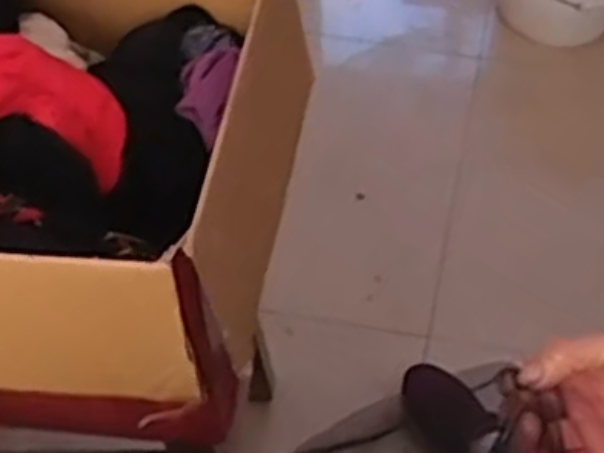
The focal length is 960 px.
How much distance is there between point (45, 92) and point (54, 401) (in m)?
0.21

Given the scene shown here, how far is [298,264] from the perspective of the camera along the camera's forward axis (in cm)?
129.7

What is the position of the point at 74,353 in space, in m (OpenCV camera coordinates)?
(-0.138, 0.078, 0.628)

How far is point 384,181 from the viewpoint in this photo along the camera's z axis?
1426 millimetres

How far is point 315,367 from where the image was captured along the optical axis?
1298mm

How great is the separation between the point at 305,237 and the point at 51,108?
66.0 centimetres

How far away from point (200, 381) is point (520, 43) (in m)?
1.15

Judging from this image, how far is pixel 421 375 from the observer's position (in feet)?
3.88

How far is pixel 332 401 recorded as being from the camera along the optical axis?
129.9cm

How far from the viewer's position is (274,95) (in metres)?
0.67

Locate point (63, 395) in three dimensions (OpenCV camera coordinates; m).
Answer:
(-0.155, 0.111, 0.675)

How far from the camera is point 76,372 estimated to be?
644 mm

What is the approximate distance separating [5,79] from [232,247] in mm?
201

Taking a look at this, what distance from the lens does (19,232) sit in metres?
0.62

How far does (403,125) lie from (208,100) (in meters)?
0.83

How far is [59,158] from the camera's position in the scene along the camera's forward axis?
0.68m

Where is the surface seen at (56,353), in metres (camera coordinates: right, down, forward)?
(-0.149, 0.078, 0.629)
